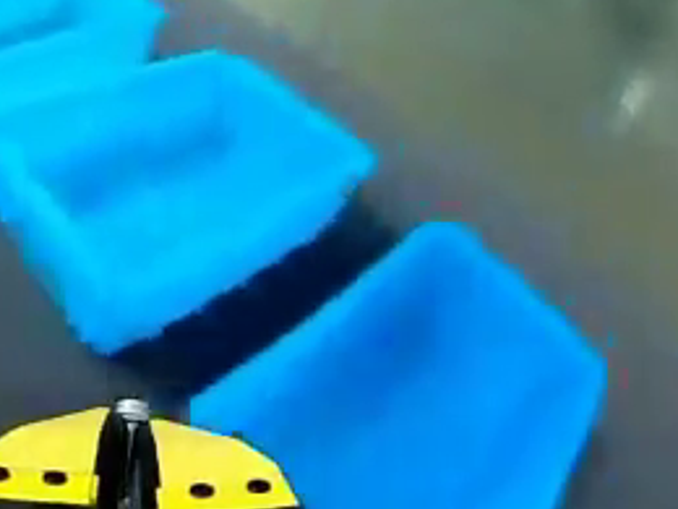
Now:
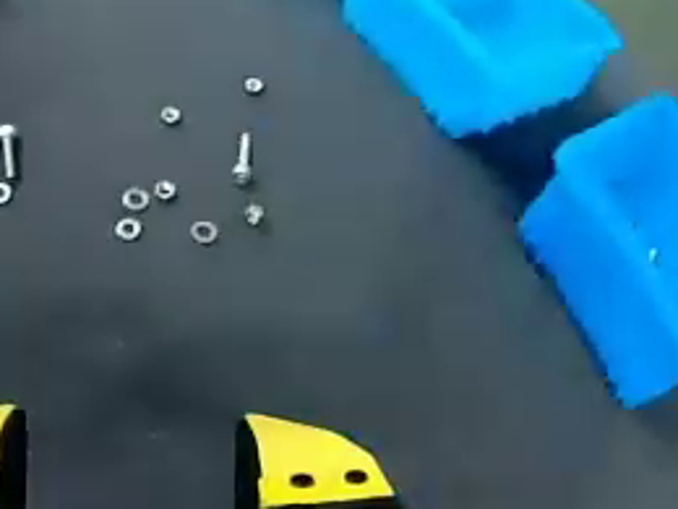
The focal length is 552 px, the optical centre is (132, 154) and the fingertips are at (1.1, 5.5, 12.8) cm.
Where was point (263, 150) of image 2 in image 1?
out of view
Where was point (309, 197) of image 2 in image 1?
out of view
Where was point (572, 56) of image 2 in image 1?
[297, 201]
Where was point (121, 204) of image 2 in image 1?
out of view
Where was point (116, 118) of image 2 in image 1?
out of view
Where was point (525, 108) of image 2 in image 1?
[214, 290]
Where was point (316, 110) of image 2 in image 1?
out of view
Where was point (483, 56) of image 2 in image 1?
[100, 269]
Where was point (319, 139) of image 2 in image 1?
out of view
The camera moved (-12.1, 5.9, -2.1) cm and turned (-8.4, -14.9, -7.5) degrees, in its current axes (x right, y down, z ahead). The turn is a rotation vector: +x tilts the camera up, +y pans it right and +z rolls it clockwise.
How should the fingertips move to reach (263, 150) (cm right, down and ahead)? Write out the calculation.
Same point in image 1: out of view, so can't triangulate
Estimated depth ~ 22.8 cm
Right of the camera = (x - centre x) * depth / focal length = (263 - 132) * 22.8 / 552 = 5.4 cm
Down from the camera = (y - centre y) * depth / focal length = (150 - 154) * 22.8 / 552 = -0.2 cm
From the fingertips = (right, down, depth) - fingertips = (5.4, -0.2, 22.8) - (1.1, 5.5, 12.8) = (4.3, -5.7, 10.0) cm
Between the fingers? no
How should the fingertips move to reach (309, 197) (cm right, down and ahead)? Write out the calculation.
Same point in image 1: out of view, so can't triangulate
Estimated depth ~ 21.3 cm
Right of the camera ~ 7.1 cm
Down from the camera ~ 1.7 cm
From the fingertips = (right, down, depth) - fingertips = (7.1, 1.7, 21.3) - (1.1, 5.5, 12.8) = (6.0, -3.8, 8.5) cm
Between the fingers? no
